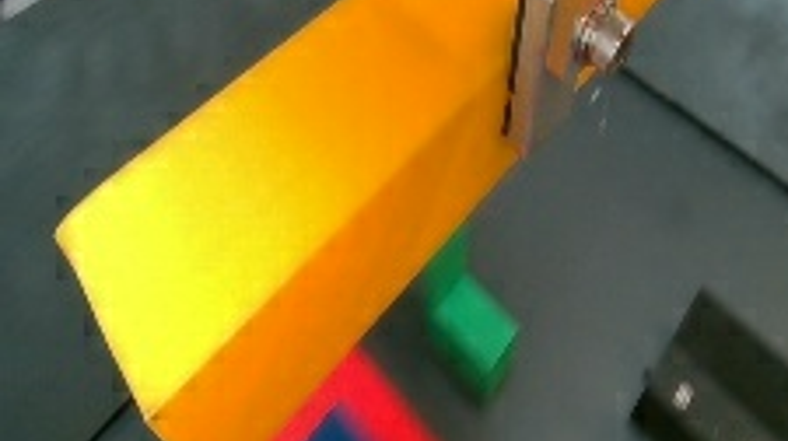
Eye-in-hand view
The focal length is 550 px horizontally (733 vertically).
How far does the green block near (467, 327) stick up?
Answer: 0.046 m
